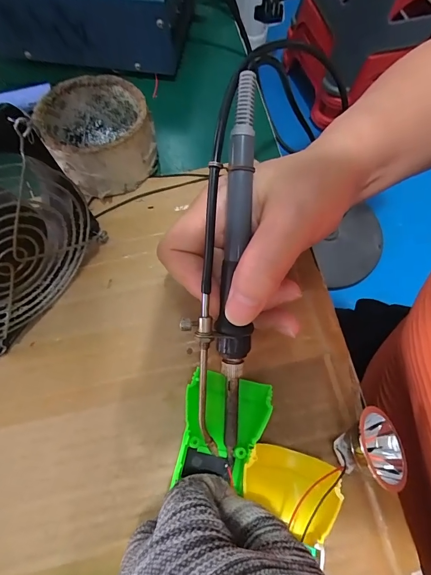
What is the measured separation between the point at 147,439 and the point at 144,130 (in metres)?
0.219

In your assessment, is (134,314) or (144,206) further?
(144,206)

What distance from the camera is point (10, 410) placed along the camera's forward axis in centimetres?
22.4

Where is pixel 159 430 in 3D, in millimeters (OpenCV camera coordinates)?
(-36, 93, 220)

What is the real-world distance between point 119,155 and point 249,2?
27.5 centimetres

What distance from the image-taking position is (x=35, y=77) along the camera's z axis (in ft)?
1.170

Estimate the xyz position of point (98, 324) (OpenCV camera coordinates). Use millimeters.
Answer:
(-84, 27, 243)

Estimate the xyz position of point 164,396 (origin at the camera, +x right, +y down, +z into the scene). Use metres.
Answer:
(-0.034, 0.073, 0.227)

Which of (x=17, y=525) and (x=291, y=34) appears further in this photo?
(x=291, y=34)

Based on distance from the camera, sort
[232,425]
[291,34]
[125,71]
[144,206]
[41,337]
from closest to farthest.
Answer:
[232,425]
[41,337]
[144,206]
[125,71]
[291,34]

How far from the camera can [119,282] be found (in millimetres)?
254

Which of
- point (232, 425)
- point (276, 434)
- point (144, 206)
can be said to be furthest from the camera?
point (144, 206)

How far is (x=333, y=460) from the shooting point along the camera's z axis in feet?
0.697

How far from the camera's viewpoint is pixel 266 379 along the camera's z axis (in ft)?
0.761

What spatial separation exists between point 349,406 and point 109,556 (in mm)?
173

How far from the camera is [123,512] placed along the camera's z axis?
0.205 meters

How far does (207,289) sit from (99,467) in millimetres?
136

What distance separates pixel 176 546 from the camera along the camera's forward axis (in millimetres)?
117

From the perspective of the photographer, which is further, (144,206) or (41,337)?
(144,206)

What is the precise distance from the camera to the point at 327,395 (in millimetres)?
228

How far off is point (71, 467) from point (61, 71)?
36.7cm

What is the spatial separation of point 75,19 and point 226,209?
0.826ft

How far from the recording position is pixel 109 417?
22.3 centimetres
